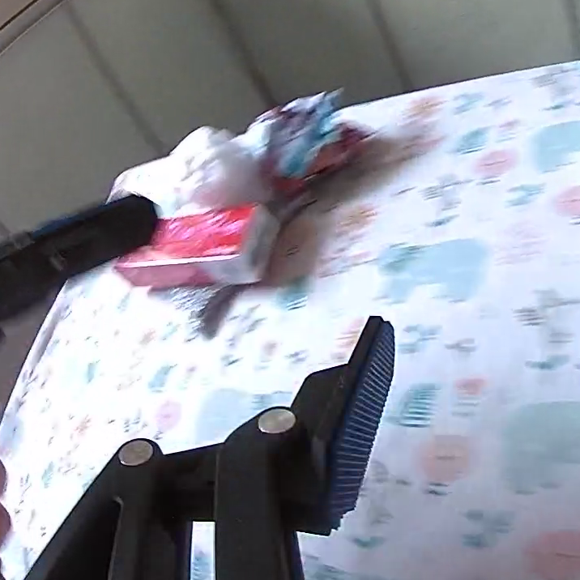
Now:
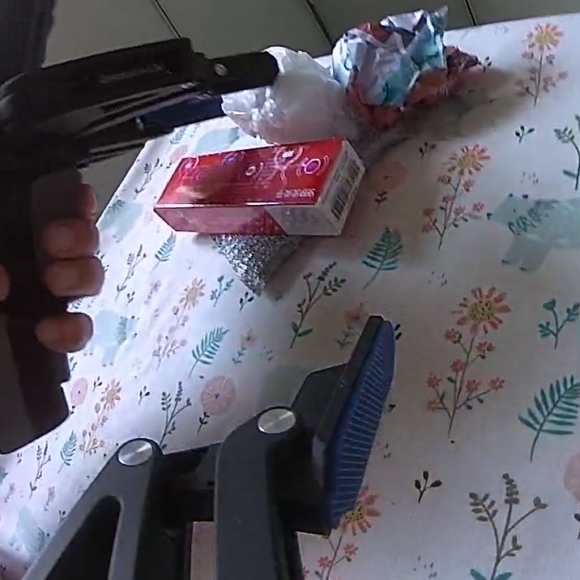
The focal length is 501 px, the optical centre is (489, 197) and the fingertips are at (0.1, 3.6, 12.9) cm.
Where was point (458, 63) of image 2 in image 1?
[352, 136]
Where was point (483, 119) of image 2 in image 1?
[372, 182]
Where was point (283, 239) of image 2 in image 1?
[215, 288]
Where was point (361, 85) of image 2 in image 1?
[272, 159]
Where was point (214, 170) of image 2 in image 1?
[162, 234]
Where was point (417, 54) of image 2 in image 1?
[316, 131]
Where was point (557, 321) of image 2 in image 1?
[422, 341]
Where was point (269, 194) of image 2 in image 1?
[203, 252]
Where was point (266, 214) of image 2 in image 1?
[201, 268]
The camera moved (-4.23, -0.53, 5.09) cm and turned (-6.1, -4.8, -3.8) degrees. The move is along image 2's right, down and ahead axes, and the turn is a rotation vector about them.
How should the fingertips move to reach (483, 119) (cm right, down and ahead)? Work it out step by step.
Same point in image 1: (372, 182)
Lens distortion: small
Without the rotation = (372, 182) rotated by (6.1, 4.8, 3.8) degrees = (418, 123)
Disparity in x = 418 - 483 = -65 px
Pixels from centre = 418 - 489 = -71 px
Depth = (focal length * move right - pixels from centre * move ahead) / disparity = (501 * (-4.23) - (-71) * 5.09) / (-65) = (-2119.23 - (-361.39)) / (-65) = -1757.84 / (-65) = 27.0 cm
Right of the camera = (x - centre x) * depth / focal length = (483 - 489) * 27.0 / 501 = -0.3 cm
Down from the camera = (y - centre y) * depth / focal length = (119 - 197) * 27.0 / 501 = -4.2 cm
Offset = (right, down, depth) - fingertips = (-0.3, -4.2, 27.0) - (0.1, 3.6, 12.9) = (-0.4, -7.8, 14.1) cm
If I closed now, would that point be between the fingertips? no
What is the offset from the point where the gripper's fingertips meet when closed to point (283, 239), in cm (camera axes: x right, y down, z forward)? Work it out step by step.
Same point in image 1: (215, 288)
Lens distortion: too large to triangulate
Estimated depth ~ 24.1 cm
Right of the camera ~ -10.6 cm
Down from the camera ~ 2.1 cm
Offset = (right, down, depth) - fingertips = (-10.6, 2.1, 24.1) - (0.1, 3.6, 12.9) = (-10.7, -1.5, 11.2) cm
If I closed now, would that point be between the fingertips? no
